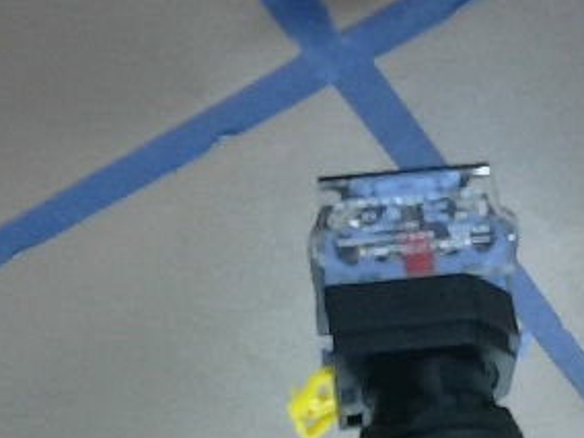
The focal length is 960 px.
Along the viewing direction, how far away is the spot at (286,194) in m?
The camera is 0.229 metres from the spot at (286,194).
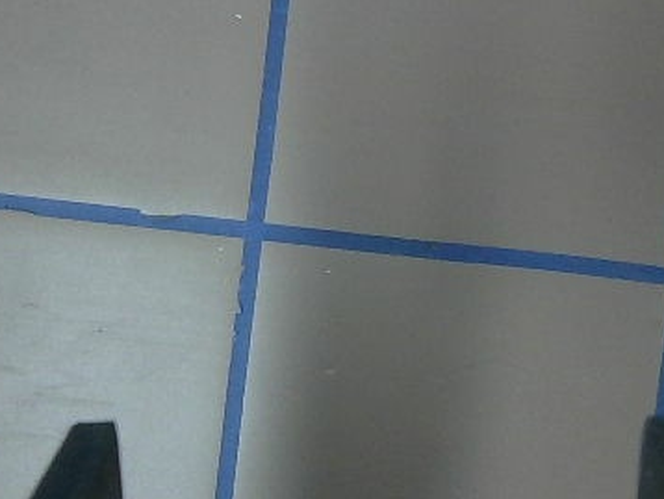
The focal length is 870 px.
Along the viewing direction, how far away is the spot at (394,381) in m?
The camera is 0.483 metres from the spot at (394,381).
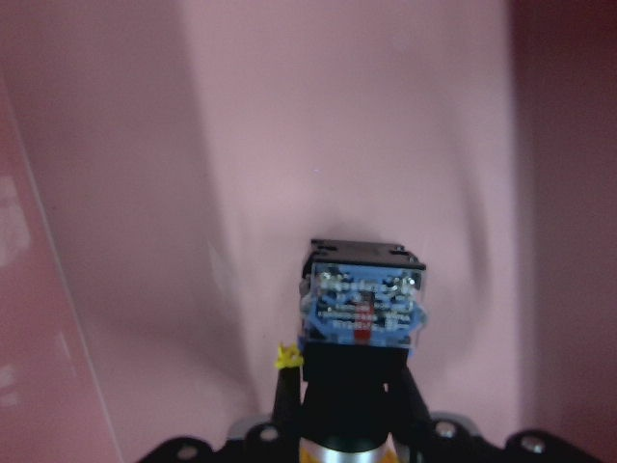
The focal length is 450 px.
Along the viewing direction, how far away is the spot at (489,334) in m?
The camera is 0.167 metres from the spot at (489,334).
